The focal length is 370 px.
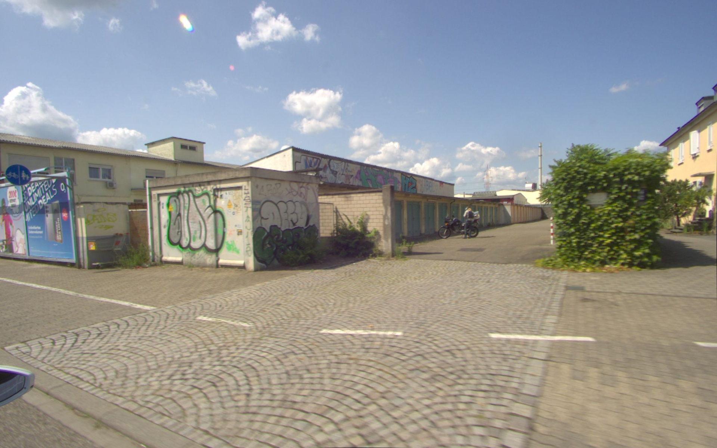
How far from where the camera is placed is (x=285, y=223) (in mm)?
10843

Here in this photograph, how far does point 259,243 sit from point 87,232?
20.6ft

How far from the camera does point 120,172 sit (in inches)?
1334

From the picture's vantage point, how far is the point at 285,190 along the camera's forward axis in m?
10.9

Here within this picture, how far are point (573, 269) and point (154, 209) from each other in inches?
487

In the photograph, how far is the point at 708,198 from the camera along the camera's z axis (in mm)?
18983

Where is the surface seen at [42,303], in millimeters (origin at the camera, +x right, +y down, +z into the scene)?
(-5993, 1329, 6947)

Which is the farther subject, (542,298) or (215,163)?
(215,163)

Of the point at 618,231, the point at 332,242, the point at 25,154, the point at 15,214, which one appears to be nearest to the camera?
the point at 618,231

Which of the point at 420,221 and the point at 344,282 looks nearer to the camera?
the point at 344,282

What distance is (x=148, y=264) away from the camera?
11561 mm

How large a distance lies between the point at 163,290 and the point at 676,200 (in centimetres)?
2673

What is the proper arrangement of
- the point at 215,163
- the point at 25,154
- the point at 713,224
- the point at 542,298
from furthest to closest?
the point at 215,163 > the point at 25,154 > the point at 713,224 > the point at 542,298

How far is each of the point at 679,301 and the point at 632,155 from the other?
4509 millimetres

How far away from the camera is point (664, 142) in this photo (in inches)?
1123

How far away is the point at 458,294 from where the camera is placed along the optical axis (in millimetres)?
6724

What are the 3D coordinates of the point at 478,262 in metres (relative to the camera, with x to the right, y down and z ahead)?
(3.44, 0.88, 10.56)

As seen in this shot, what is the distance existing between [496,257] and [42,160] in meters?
33.8

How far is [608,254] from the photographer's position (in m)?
8.84

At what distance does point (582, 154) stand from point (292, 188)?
856 inches

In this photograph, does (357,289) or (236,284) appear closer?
(357,289)

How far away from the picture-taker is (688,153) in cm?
2425

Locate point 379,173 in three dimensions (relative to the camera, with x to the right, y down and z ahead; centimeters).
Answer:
(154, -423, 2817)
